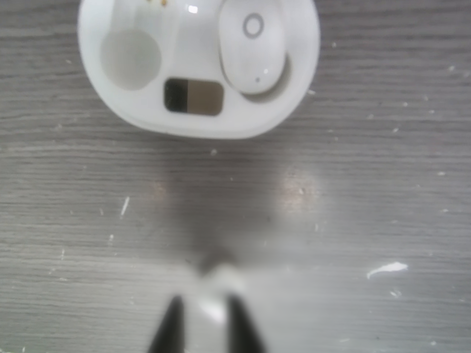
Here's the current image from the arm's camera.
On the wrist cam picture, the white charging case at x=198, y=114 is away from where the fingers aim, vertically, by 70mm up.
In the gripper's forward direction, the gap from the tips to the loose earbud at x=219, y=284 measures 10mm.
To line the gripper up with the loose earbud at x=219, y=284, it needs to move 6mm to the right.
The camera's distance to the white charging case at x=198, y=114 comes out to 67mm.
